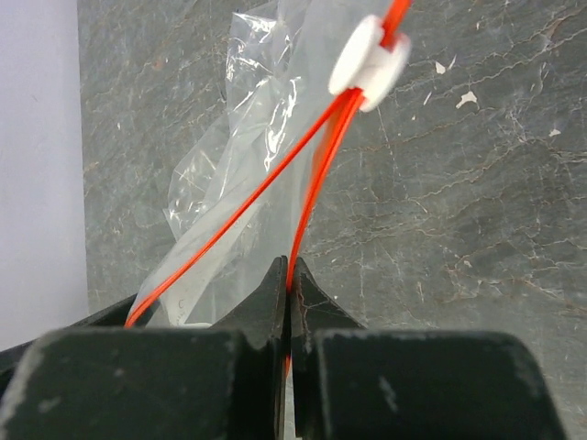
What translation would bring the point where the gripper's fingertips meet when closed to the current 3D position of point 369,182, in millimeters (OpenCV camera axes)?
(53, -42, 90)

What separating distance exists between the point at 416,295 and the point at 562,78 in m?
0.136

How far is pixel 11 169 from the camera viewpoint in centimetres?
58.5

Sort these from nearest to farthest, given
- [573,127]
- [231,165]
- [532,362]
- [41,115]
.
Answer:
[532,362], [573,127], [231,165], [41,115]

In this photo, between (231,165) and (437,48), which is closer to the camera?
(437,48)

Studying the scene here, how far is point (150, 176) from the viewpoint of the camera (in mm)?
438

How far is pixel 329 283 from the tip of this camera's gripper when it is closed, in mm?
124

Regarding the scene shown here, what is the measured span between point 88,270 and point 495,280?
0.619 m

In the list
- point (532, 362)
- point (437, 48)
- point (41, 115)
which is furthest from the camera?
point (41, 115)

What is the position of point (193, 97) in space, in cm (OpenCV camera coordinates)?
(-10.4, -12.8, 36.9)

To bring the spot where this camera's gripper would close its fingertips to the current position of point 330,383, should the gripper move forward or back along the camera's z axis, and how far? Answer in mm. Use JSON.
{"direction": "back", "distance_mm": 116}

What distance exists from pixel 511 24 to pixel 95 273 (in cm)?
61.8

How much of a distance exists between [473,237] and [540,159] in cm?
5.1

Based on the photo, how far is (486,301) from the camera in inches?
7.71

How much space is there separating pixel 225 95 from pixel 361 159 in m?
0.162

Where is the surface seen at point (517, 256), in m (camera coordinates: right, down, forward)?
(0.117, 0.018, 0.185)

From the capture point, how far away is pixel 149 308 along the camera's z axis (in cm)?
19.1

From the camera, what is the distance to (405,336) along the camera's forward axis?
34mm

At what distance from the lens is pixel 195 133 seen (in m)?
0.369

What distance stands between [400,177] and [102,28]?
50.8 cm

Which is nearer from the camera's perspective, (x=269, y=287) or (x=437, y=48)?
(x=269, y=287)

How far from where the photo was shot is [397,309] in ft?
0.761

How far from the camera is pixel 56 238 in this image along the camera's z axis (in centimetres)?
64.2

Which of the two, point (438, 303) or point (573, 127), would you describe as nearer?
point (573, 127)

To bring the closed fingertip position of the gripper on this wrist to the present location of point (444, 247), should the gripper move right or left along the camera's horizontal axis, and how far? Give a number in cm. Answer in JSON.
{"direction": "right", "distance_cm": 9.0}

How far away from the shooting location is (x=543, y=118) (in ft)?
0.571

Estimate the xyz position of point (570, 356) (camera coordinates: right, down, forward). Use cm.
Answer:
(13.5, 6.6, 17.2)
